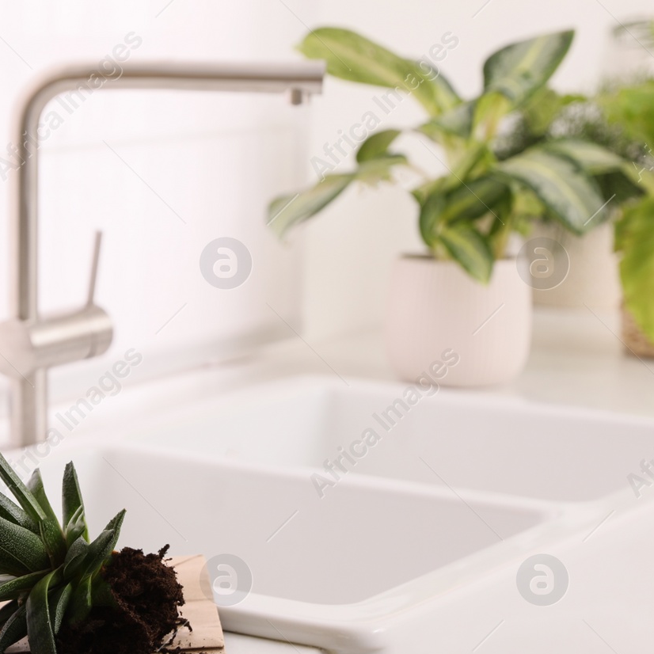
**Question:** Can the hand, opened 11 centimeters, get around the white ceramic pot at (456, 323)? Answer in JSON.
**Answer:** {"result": false}

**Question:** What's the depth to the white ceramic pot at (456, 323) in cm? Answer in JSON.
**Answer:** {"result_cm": 207}

